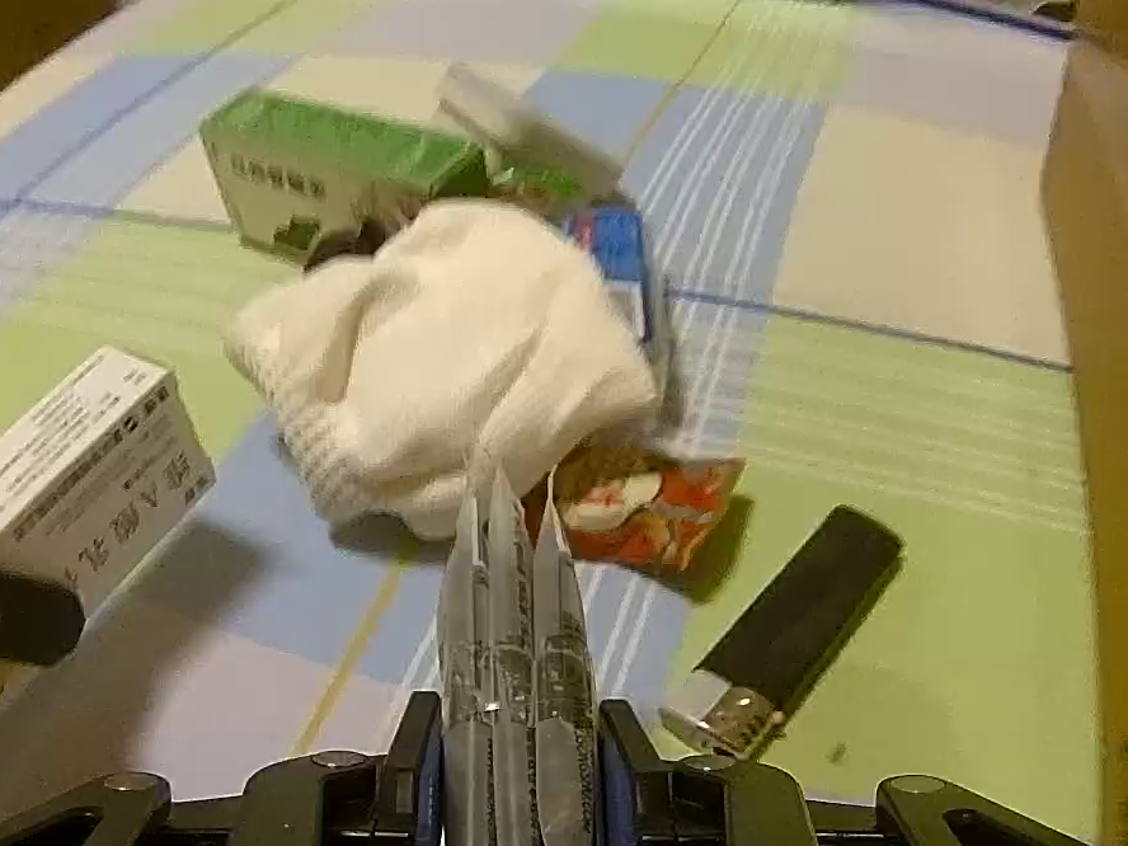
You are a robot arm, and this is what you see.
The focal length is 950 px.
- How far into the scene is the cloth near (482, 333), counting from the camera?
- about 229 millimeters
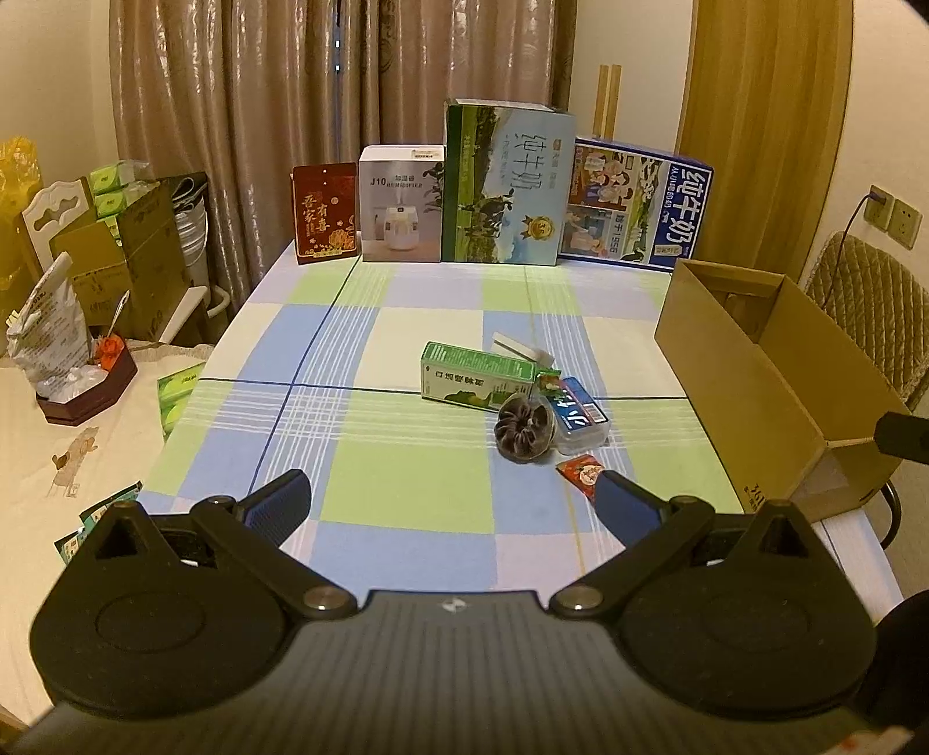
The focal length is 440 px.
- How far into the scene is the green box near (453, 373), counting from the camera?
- about 436 millimeters
